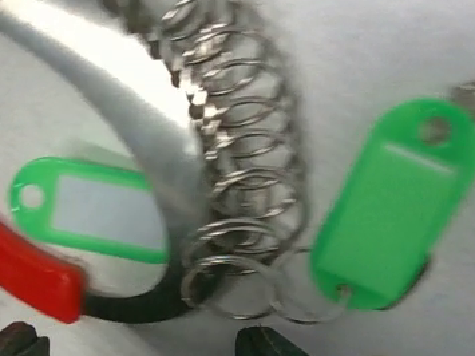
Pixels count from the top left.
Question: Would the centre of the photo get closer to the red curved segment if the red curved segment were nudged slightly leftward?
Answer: No.

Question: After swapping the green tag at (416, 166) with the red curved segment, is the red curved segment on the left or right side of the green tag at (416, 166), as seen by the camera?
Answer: Right.

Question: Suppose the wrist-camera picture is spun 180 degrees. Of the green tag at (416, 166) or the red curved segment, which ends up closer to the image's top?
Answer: The red curved segment.

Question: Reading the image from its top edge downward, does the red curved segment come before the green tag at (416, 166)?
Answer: No.

